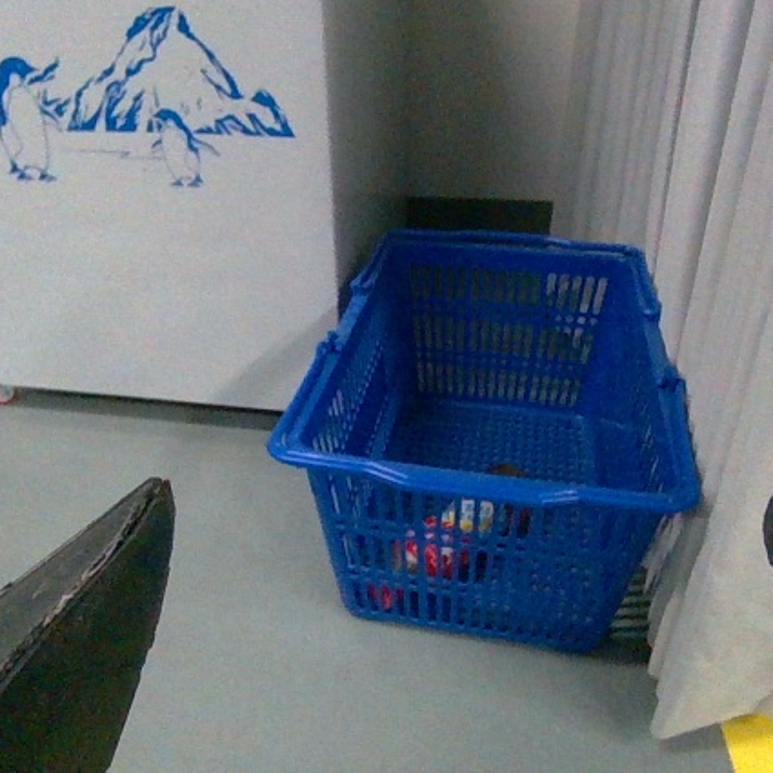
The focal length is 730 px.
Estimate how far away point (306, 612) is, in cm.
72.9
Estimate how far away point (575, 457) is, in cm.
88.5
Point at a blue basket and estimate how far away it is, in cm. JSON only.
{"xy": [486, 419], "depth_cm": 94.2}
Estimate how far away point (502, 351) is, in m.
0.934
